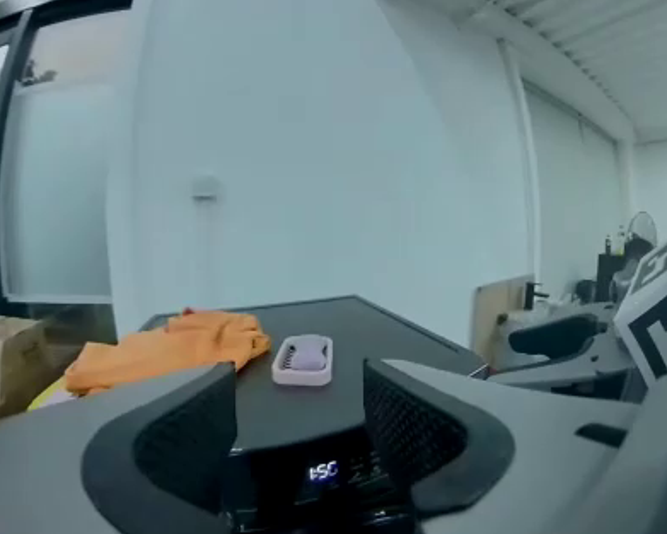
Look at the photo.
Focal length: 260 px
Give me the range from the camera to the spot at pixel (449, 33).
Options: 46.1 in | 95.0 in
46.1 in
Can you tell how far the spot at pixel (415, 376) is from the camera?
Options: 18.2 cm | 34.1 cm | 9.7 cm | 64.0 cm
9.7 cm
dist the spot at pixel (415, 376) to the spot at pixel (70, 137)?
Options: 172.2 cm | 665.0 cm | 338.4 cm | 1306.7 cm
172.2 cm
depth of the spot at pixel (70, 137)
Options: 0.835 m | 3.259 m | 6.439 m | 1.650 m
0.835 m
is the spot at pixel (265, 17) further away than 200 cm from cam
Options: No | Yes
No
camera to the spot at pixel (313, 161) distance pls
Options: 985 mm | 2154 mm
985 mm
